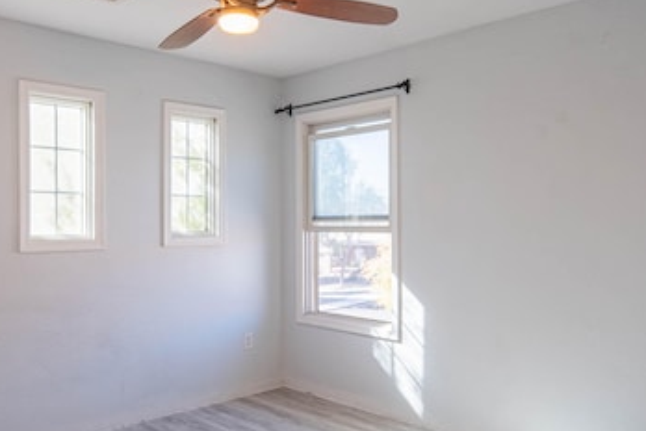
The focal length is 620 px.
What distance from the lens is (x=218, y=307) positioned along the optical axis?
4.79 meters

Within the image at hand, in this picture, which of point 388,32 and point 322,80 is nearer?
point 388,32

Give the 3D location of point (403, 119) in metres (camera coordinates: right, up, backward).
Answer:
(0.56, 0.66, -4.32)

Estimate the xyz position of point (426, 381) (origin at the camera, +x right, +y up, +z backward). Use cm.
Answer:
(69, -111, -416)

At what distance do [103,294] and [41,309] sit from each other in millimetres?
405

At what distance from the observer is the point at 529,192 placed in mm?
3660

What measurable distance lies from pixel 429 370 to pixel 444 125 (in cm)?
162

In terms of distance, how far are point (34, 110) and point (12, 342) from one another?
1.43 m

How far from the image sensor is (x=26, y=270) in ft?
12.4

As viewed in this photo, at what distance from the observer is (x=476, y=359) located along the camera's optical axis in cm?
390

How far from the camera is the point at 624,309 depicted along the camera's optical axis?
3.26 m

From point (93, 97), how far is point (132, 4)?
86 centimetres

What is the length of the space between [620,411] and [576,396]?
24 centimetres

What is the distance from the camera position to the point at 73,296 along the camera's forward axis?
13.1ft

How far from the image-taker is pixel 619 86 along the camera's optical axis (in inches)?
129

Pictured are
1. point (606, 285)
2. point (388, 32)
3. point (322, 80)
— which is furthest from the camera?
point (322, 80)

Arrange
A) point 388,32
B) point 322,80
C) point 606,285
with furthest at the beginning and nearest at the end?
point 322,80, point 388,32, point 606,285

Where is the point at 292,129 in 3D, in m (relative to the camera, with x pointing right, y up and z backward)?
(-0.25, 0.71, -5.15)

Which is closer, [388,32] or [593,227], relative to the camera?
[593,227]

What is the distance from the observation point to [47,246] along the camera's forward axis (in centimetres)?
385

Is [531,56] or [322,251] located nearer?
[531,56]

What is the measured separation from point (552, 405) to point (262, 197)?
2.69 metres

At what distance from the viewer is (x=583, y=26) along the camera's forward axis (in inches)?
135
